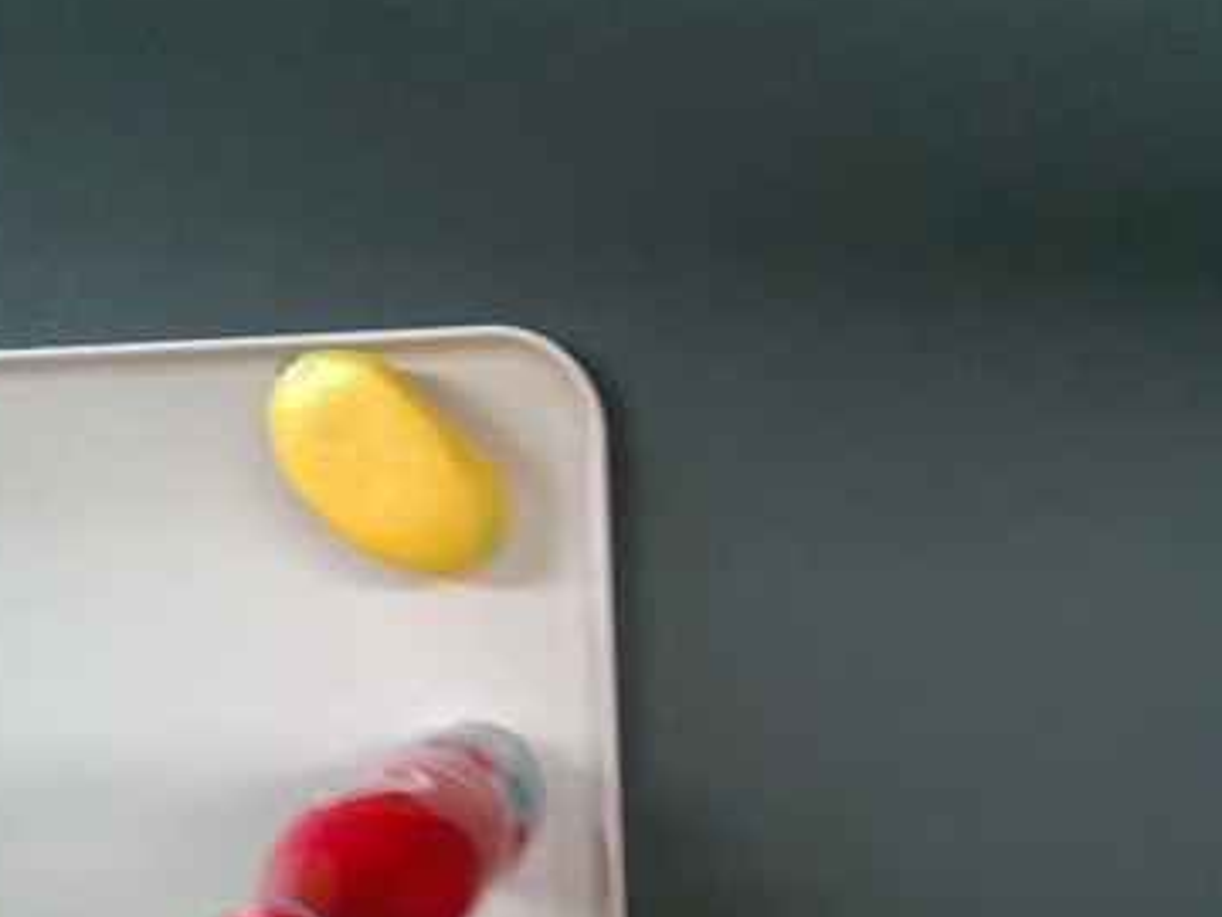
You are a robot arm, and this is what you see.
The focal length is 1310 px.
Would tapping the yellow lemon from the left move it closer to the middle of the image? yes
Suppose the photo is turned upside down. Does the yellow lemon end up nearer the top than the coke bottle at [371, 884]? no
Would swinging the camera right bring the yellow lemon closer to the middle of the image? no
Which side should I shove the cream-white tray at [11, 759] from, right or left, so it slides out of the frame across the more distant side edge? left
